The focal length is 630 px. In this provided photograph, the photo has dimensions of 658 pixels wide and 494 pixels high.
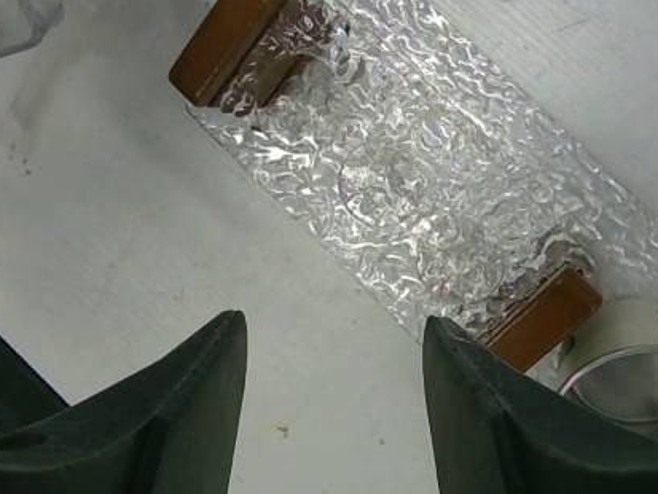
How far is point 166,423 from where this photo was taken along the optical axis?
0.08 metres

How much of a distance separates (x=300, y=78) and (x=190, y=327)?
165 millimetres

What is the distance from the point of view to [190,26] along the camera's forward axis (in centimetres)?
34.7

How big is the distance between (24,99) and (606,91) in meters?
0.34

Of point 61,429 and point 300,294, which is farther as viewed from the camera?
point 300,294

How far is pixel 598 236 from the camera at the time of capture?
29.6 cm

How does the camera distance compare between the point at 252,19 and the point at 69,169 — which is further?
the point at 69,169

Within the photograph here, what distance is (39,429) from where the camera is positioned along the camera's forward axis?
0.08m

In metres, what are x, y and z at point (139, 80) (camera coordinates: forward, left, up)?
(0.364, 0.109, 0.096)

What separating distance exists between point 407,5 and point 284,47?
8.0 cm

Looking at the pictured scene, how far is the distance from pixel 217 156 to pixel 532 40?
17.8cm

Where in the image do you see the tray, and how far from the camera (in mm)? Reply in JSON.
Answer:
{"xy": [427, 174], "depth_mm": 316}

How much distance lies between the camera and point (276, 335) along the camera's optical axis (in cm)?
36.7

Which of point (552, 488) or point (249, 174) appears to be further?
point (249, 174)

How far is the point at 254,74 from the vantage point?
26.5cm

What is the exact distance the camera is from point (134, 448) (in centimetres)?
7.2

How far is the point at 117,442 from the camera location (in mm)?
73

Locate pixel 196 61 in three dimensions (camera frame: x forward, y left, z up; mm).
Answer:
(259, 54, 76)
